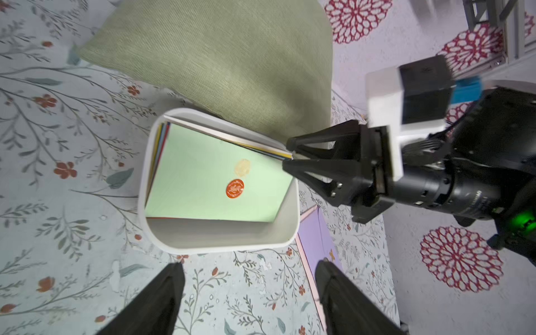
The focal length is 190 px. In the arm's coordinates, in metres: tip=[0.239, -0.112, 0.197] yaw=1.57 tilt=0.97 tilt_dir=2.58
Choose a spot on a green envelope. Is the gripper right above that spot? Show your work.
Green envelope: pixel (197, 186)
Going straight down, the gripper lands at: (163, 246)
Error right in the picture ≈ 0.016 m
Error up in the picture ≈ 0.067 m
Picture right, in the arm's axes = (cos(yaw), sin(yaw)) = (cos(1.57), sin(1.57)) = (0.001, 1.000)
Picture up, in the arm's axes = (-sin(yaw), cos(yaw)) = (-1.000, 0.001)
Move = error right · picture right + error up · picture up = 0.016 · (0.001, 1.000) + 0.067 · (-1.000, 0.001) = (-0.067, 0.016) m
Target = tip + move = (0.239, -0.112) + (-0.067, 0.016) = (0.172, -0.096) m
Length of the move = √((-0.067)² + 0.016²) = 0.069 m
Lined up (within 0.02 m)? 0.069 ≥ 0.02, so no
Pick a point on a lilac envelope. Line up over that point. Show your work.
Lilac envelope: pixel (316, 232)
Going straight down, the gripper lands at: (163, 246)
Error right in the picture ≈ 0.326 m
Error up in the picture ≈ 0.012 m
Picture right, in the arm's axes = (cos(yaw), sin(yaw)) = (cos(1.57), sin(1.57)) = (0.001, 1.000)
Picture up, in the arm's axes = (-sin(yaw), cos(yaw)) = (-1.000, 0.001)
Move = error right · picture right + error up · picture up = 0.326 · (0.001, 1.000) + 0.012 · (-1.000, 0.001) = (-0.012, 0.326) m
Target = tip + move = (0.239, -0.112) + (-0.012, 0.326) = (0.227, 0.214) m
Length of the move = √((-0.012)² + 0.326²) = 0.326 m
Lined up already (within 0.02 m)? 0.326 ≥ 0.02, so no
